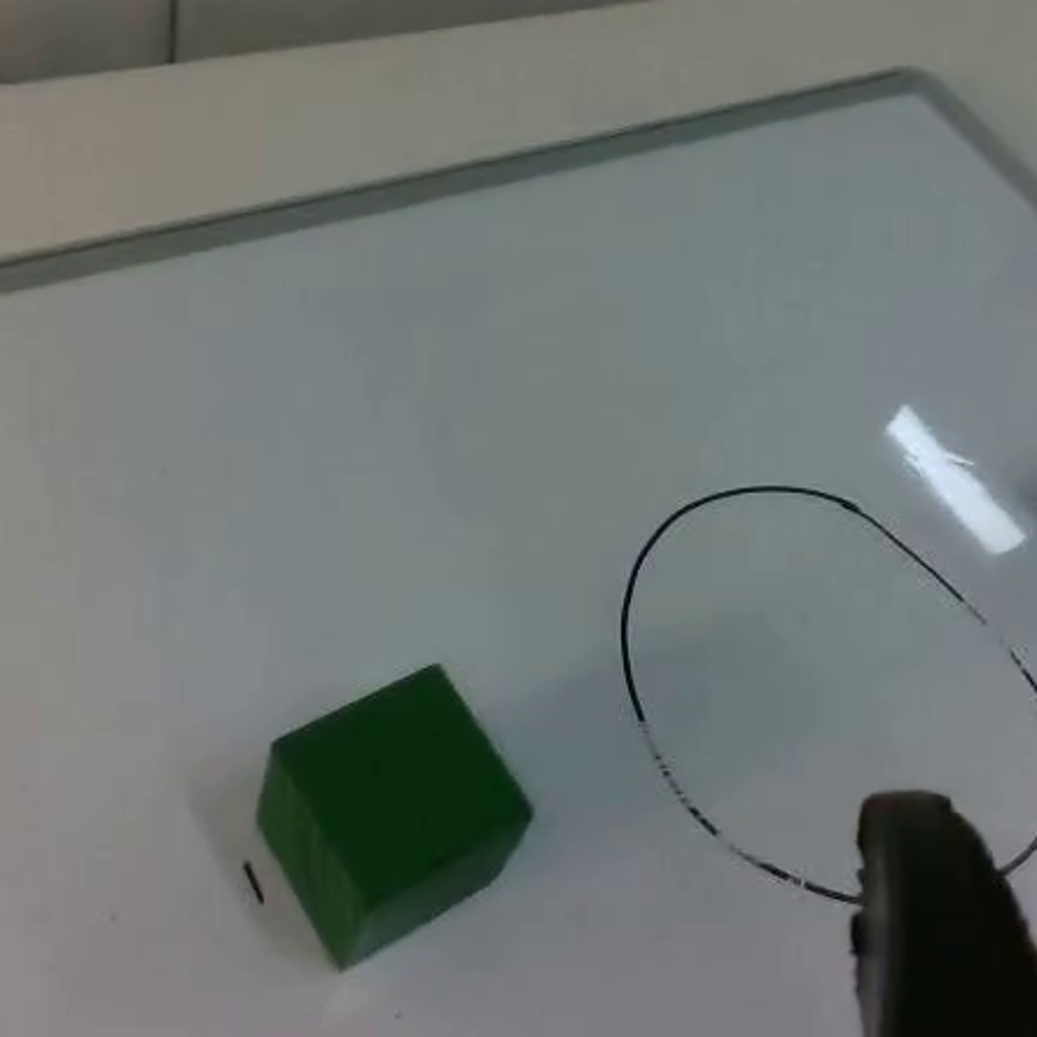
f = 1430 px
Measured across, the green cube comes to 0.064 metres.
